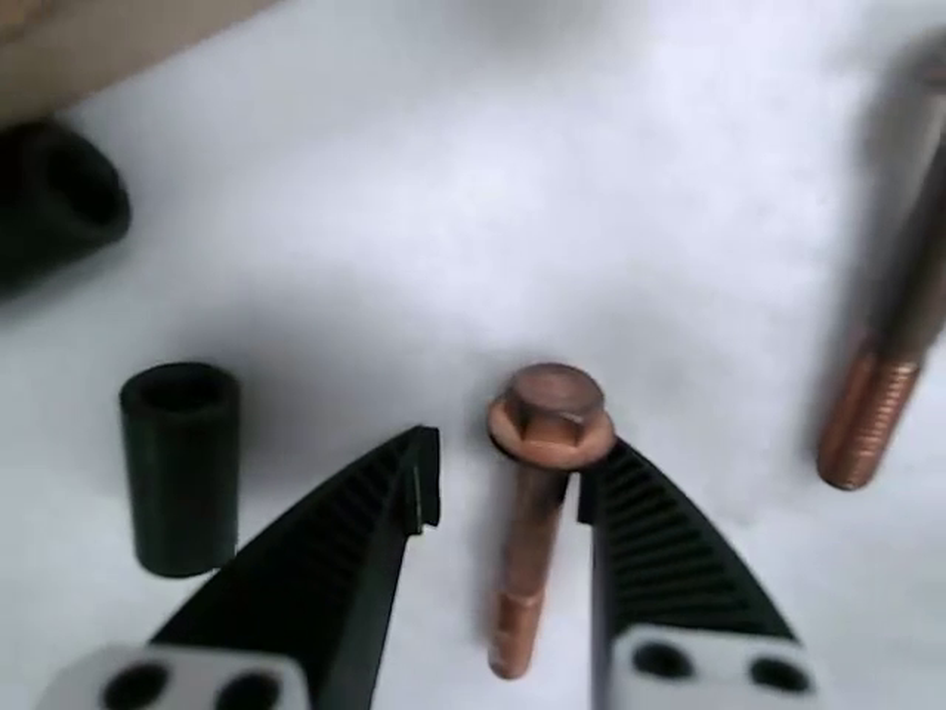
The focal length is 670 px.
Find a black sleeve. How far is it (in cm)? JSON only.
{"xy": [182, 465], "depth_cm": 10.7}
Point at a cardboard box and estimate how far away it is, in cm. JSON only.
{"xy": [90, 39], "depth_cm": 8.5}
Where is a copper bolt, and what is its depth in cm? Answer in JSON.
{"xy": [535, 503], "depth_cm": 11.5}
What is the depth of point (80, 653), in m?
0.151
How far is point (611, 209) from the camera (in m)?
0.101
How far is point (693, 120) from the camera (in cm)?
9.5
